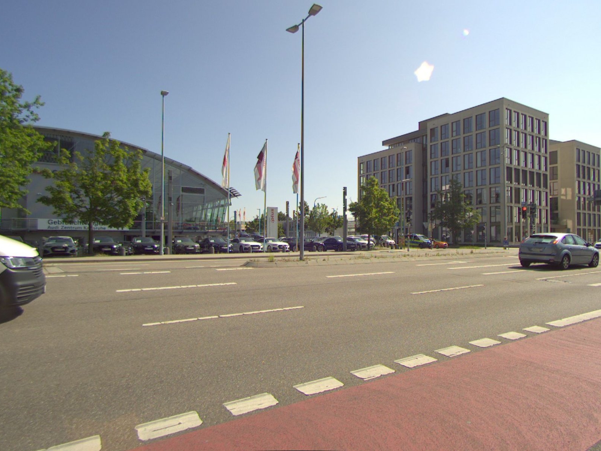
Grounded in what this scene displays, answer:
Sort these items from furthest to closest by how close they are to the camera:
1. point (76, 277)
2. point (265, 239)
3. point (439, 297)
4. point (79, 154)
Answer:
point (265, 239) → point (79, 154) → point (76, 277) → point (439, 297)

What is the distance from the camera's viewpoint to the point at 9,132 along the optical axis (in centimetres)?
2367

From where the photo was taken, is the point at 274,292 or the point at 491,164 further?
the point at 491,164

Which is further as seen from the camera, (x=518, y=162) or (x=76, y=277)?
(x=518, y=162)

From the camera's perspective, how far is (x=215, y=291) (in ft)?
28.1

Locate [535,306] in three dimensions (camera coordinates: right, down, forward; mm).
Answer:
(4721, 1561, 7437)

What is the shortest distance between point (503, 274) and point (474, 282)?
2858mm

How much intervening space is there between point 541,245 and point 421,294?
998 centimetres

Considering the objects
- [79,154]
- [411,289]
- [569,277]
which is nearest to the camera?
[411,289]

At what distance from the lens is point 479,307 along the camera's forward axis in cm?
721

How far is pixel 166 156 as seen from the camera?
42.5 metres

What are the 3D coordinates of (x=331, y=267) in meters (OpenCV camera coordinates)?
(1.19, 1.52, 14.10)

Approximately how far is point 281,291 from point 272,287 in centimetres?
46

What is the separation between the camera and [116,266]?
46.4ft

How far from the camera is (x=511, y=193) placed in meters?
69.9

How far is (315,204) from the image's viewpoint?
198ft

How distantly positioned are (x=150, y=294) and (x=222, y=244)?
21241mm

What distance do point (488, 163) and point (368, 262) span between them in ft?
212

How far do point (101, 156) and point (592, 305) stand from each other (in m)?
25.0

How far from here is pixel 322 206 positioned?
198 ft

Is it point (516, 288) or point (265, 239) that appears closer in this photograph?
point (516, 288)

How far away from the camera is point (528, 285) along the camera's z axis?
33.2 ft

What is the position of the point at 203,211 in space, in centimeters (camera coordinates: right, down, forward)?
(-1196, -169, 4547)
